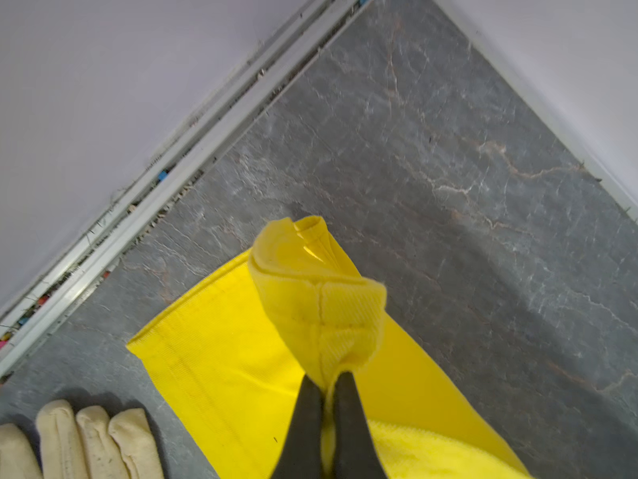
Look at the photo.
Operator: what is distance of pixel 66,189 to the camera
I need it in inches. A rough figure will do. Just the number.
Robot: 10
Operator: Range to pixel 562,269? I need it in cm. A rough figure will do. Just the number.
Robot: 31
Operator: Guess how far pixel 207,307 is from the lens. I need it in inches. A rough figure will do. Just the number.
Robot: 10
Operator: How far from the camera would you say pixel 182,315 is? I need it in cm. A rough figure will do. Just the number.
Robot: 26
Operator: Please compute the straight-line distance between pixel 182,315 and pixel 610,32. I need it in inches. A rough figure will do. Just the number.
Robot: 19
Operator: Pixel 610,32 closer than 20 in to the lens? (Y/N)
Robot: Y
